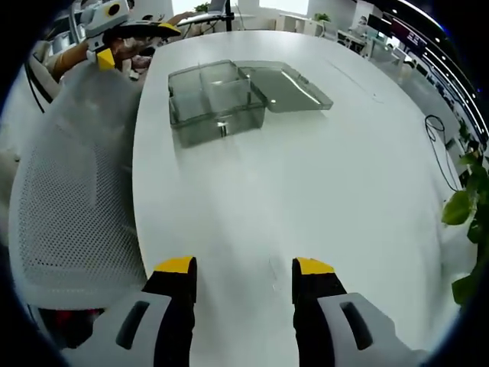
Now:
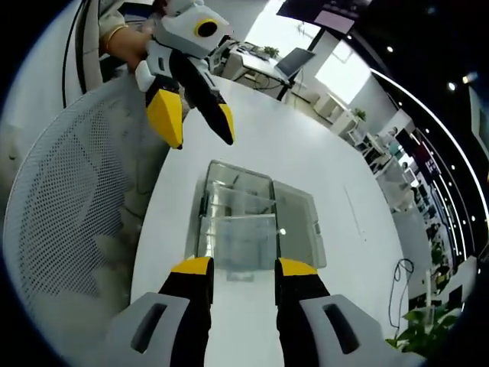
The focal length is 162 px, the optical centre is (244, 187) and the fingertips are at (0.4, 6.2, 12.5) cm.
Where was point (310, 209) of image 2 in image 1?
[287, 70]
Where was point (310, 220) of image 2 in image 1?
[292, 77]
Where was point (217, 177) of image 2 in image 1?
[179, 84]
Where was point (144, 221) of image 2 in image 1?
[132, 164]
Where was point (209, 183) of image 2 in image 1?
[174, 94]
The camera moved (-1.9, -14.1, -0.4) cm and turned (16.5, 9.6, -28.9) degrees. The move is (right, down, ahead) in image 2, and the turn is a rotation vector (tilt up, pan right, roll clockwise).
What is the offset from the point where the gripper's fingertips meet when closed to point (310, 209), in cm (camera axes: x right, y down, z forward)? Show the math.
Same point in image 1: (287, 70)
Lens distortion: too large to triangulate
Estimated depth ≈ 32.2 cm
Right of the camera ≈ 14.0 cm
Down from the camera ≈ 4.7 cm
Offset = (right, down, depth) - fingertips = (14.0, 4.7, 32.2) - (0.4, 6.2, 12.5) = (13.6, -1.5, 19.7) cm
Between the fingers? no
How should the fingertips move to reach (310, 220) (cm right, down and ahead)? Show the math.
Same point in image 1: (292, 77)
Lens distortion: too large to triangulate
Estimated depth ≈ 30.5 cm
Right of the camera ≈ 13.3 cm
Down from the camera ≈ 6.8 cm
Offset = (right, down, depth) - fingertips = (13.3, 6.8, 30.5) - (0.4, 6.2, 12.5) = (12.9, 0.6, 18.0) cm
Between the fingers? no
